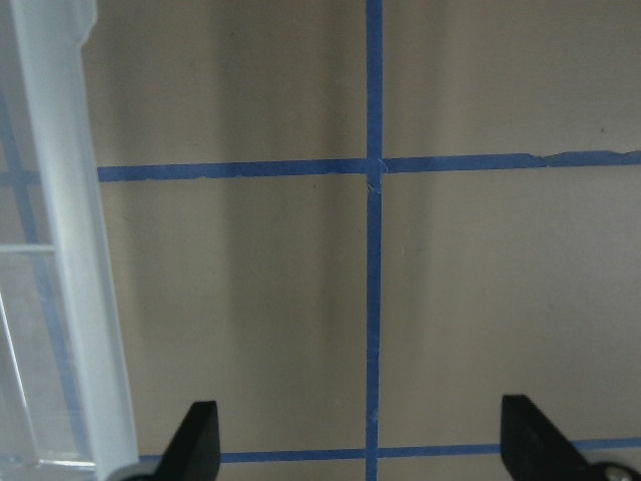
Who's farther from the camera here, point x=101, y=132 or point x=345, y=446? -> point x=345, y=446
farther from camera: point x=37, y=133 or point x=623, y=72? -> point x=623, y=72
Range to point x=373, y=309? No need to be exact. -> around 34 centimetres
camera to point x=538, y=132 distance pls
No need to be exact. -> around 30 centimetres
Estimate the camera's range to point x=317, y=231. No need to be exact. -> around 32 centimetres
